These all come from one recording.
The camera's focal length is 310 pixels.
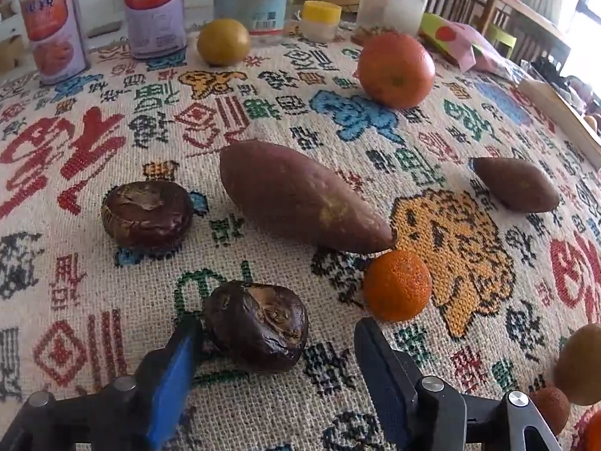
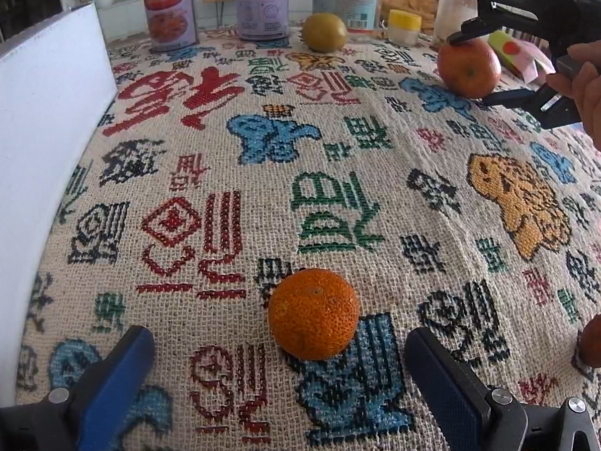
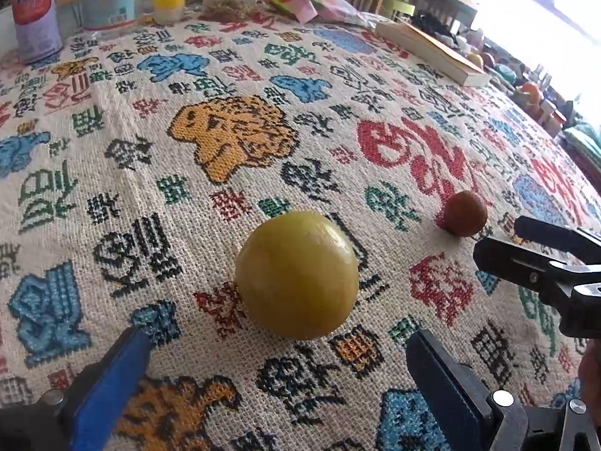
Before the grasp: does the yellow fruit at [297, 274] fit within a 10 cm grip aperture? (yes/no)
yes
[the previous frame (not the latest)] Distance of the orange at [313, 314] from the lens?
Looks like 9.8 cm.
